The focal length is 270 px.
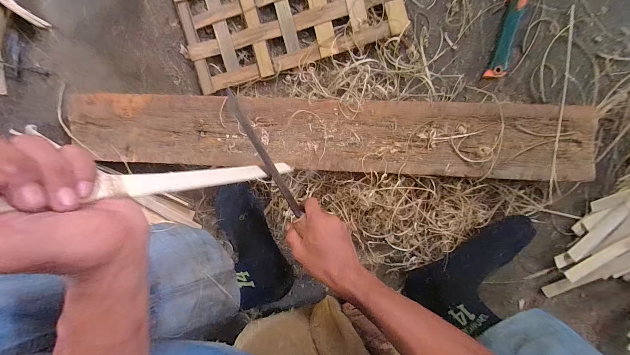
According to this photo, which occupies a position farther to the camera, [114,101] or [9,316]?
[114,101]

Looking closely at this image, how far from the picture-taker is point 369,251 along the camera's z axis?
49.7 centimetres

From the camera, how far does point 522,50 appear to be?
0.42 metres

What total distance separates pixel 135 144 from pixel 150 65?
0.465 ft

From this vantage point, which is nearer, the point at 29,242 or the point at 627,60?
the point at 29,242

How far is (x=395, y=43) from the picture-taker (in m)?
0.42

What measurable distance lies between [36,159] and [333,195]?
1.200ft

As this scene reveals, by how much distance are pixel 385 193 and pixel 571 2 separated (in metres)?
0.40

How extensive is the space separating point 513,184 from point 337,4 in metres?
0.41

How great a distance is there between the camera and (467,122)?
0.40 meters

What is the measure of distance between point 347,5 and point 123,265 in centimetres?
44.4

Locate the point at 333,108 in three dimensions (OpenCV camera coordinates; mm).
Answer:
(29, -106, 417)

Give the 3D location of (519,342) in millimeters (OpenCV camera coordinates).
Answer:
(250, 201, 328)

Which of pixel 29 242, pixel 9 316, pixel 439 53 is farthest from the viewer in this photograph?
pixel 439 53

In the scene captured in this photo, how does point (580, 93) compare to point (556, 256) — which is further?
point (556, 256)

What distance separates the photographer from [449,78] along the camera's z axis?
1.418 ft

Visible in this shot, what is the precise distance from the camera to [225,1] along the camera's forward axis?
438mm

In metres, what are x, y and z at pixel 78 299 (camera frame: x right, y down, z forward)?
(-0.152, 0.078, 0.173)

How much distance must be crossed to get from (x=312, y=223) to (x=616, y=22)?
543 millimetres

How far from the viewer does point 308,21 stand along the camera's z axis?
0.43m

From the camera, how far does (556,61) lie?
0.41m

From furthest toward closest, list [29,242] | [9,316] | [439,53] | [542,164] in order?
[439,53], [542,164], [9,316], [29,242]

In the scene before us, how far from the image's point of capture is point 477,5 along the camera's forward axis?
1.358 ft
